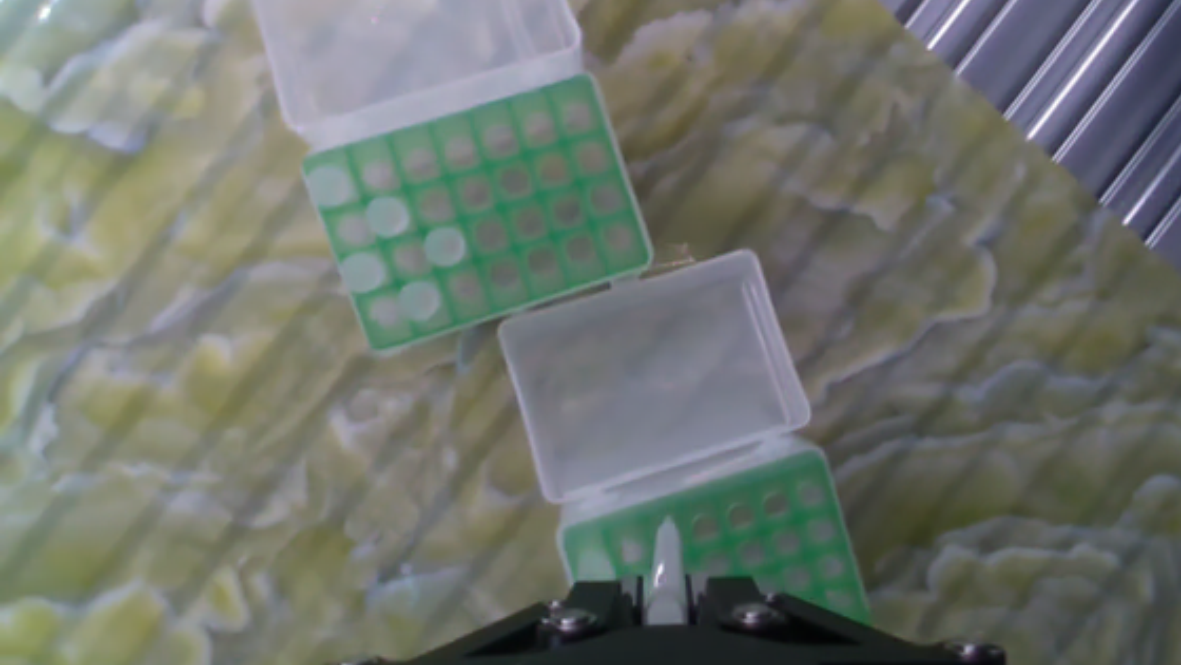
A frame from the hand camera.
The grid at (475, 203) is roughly 8.2 cm across.
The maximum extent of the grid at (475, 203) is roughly 12.0 cm.
